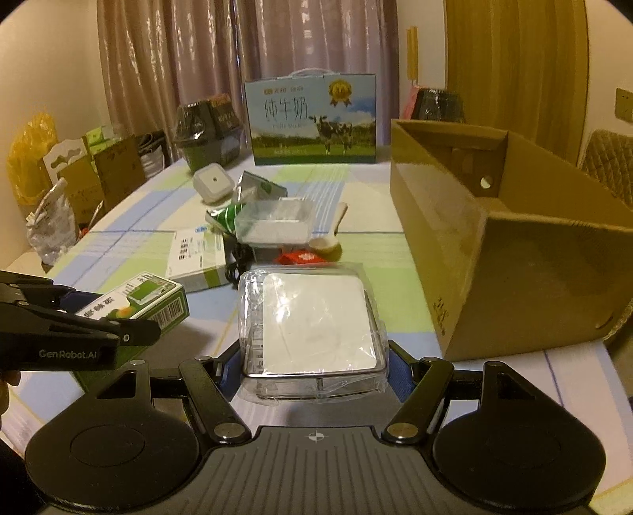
Give me the range from the camera to the wrapped pack at (313, 325). Give it in cm. Tell me briefly.
Answer: Looking through the camera, the wrapped pack at (313, 325) is about 13.1 centimetres away.
Pixel (510, 294) closer than 30 centimetres to the lens? Write 1 for yes and 0 for no.
Answer: 1
Pixel (125, 155) further away than pixel (468, 445)? Write 1 for yes and 0 for no.
Answer: 1
